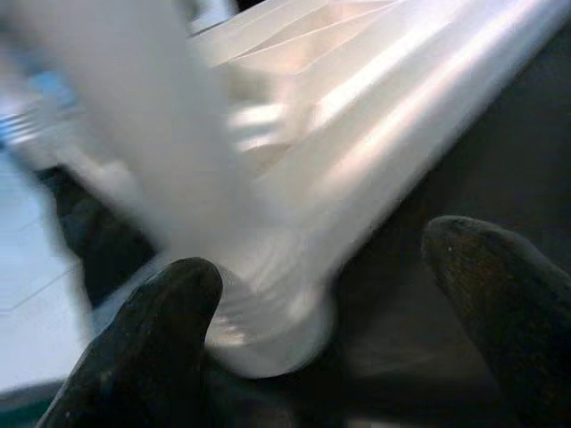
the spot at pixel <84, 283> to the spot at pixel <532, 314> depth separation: 0.13 metres
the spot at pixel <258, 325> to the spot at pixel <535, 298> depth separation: 0.07 metres
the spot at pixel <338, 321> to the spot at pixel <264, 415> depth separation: 0.02 metres
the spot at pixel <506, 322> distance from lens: 0.07 metres
